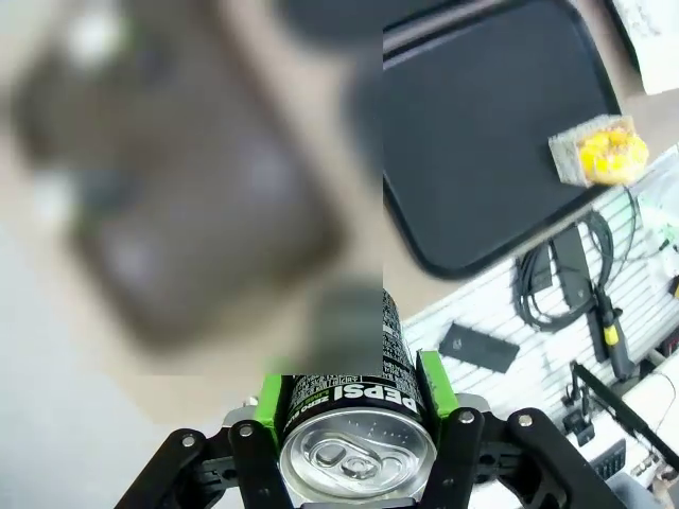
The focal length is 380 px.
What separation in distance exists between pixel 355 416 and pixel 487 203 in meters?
0.358

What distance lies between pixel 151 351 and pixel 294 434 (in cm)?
38.9

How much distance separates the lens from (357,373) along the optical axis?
5.80 inches

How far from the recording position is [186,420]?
0.484 metres

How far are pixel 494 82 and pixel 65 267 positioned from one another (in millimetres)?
566

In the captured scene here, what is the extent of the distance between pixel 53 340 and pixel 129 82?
1.210ft

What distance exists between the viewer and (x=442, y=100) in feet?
1.261

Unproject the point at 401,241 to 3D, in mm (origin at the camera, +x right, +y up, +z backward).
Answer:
(69, 21, -426)

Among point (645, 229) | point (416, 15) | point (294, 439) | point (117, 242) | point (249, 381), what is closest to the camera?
point (294, 439)

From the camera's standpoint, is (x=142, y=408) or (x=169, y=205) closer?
(x=169, y=205)

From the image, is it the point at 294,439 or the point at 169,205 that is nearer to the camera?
the point at 294,439

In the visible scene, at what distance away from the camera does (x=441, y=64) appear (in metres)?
0.372

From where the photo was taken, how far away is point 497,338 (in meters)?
0.651

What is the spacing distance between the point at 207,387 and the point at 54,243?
275 mm

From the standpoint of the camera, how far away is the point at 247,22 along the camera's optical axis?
0.343 m

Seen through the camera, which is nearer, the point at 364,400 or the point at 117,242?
the point at 364,400

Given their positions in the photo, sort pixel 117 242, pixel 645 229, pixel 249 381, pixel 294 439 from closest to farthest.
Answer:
pixel 294 439, pixel 117 242, pixel 249 381, pixel 645 229

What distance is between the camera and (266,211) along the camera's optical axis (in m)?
0.402

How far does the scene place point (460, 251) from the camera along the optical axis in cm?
43.6

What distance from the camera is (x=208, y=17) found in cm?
33.5

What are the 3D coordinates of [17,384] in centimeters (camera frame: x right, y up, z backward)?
(-54.6, -21.2, -46.1)

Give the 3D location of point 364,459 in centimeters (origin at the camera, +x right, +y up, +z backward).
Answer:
(0.9, -7.4, -12.9)

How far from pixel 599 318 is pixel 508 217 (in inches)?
16.93
